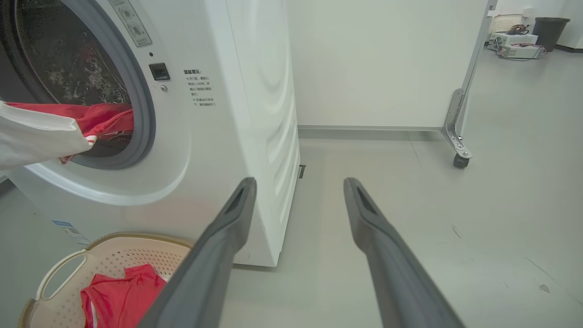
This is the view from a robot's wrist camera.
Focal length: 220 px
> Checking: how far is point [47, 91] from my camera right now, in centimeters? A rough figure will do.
44 cm
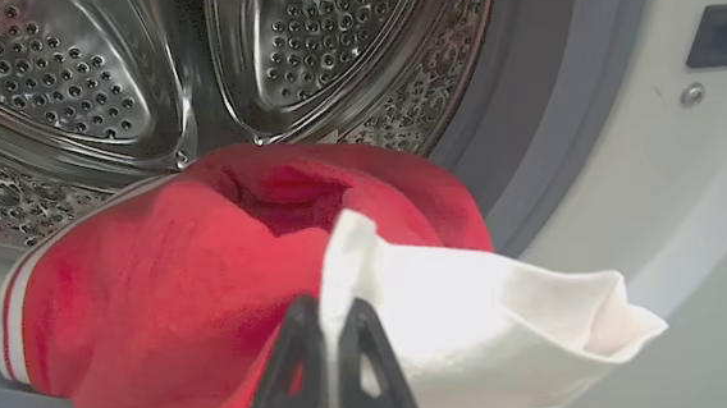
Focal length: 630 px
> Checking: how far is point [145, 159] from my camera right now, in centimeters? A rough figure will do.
56 cm
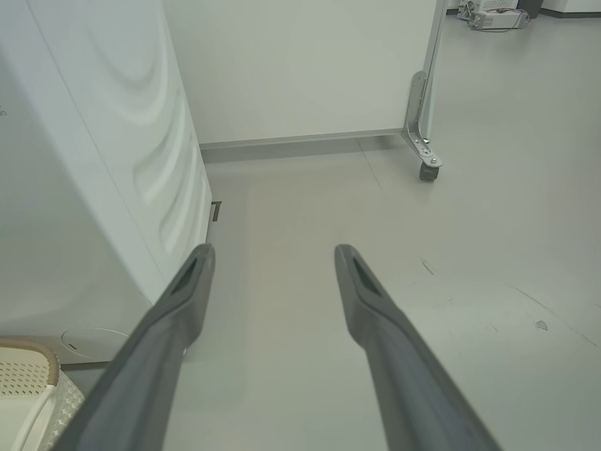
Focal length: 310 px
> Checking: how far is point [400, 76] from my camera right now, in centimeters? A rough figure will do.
90 cm
